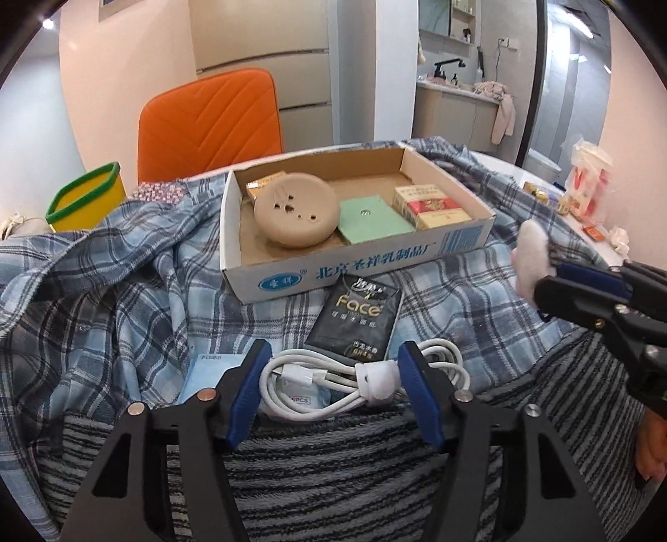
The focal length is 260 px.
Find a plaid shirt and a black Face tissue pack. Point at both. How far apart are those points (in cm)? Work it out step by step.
Plaid shirt: pixel (138, 300), depth ≈ 17.7 cm
Black Face tissue pack: pixel (354, 323), depth ≈ 15.6 cm
Gap in the image plane ≈ 18.5 cm
Depth gap = 17.7 - 15.6 = 2.1 cm
Distance = √(gap in the image plane² + depth gap²) = √(18.5² + 2.1²) = 18.6 cm
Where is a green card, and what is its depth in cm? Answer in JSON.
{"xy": [373, 217], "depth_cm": 25.7}
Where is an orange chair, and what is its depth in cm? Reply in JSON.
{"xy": [209, 121], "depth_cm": 40.4}
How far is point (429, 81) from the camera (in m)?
1.276
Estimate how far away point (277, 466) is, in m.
0.089
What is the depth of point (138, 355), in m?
0.158
